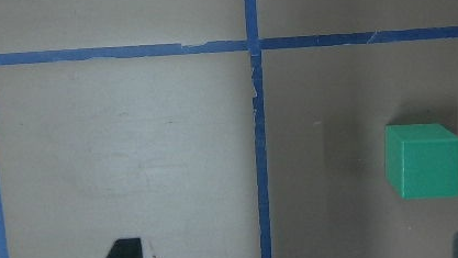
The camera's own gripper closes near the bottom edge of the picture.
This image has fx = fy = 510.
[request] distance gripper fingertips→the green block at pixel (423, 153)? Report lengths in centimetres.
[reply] 27.9
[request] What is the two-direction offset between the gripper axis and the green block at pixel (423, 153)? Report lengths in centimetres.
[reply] right: 12.2 / down: 4.2
